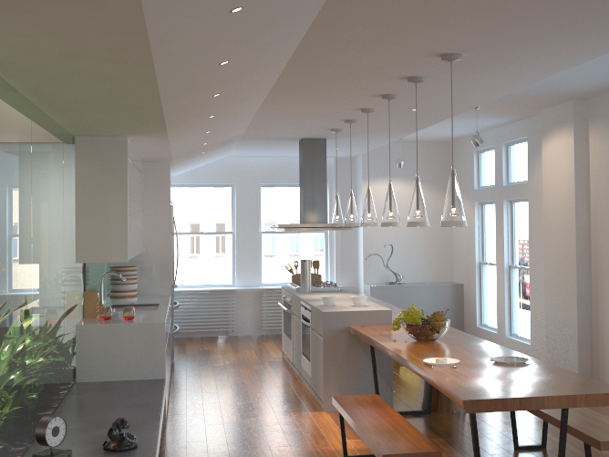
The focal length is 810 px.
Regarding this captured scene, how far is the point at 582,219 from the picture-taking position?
7.56 meters

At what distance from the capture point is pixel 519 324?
938 centimetres

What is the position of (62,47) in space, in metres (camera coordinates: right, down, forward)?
(-0.95, -0.71, 3.19)

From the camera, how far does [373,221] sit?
6705 millimetres

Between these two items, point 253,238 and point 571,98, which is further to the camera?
point 253,238

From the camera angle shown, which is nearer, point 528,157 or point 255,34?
point 255,34

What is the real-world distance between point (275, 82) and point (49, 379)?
2414mm

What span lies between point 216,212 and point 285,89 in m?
6.02

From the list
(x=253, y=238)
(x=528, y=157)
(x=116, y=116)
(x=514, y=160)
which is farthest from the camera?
(x=253, y=238)

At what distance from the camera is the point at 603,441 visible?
4.31m

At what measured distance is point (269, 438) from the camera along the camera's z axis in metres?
5.97

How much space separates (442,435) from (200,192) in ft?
21.3

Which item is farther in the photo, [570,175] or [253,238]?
[253,238]

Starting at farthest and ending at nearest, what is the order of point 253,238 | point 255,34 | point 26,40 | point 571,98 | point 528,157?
point 253,238, point 528,157, point 571,98, point 255,34, point 26,40

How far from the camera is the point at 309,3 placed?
11.2 feet

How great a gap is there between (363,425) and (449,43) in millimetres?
2228

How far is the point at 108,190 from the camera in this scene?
630 cm

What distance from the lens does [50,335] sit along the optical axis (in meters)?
5.17

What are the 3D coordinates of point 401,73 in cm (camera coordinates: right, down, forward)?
(62, -100, 516)

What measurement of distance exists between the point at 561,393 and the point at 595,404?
18 cm

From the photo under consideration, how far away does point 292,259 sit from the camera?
1176 cm

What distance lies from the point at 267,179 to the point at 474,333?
3597 mm

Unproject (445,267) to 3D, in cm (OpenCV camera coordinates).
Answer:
(199, 55, 1142)
